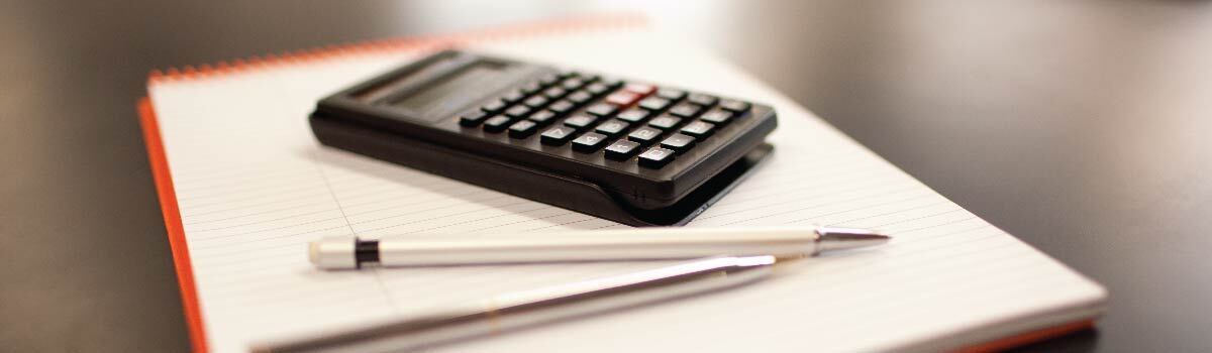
Between the calculator keypad and the pen located at column 584, row 247, the one that would be longer end to end is the pen.
The distance from the camera to the black calculator located at column 552, row 134 comes out to 38.4 cm.
The camera sees the silver pen tip located at column 847, row 238 at a depth of 34.7 cm.
In the real world, the longest dimension of the silver pen tip located at column 847, row 238 is about 1.7 cm.
In this photo, of the calculator display screen and the pen located at column 584, row 247, the more distant one is the calculator display screen.
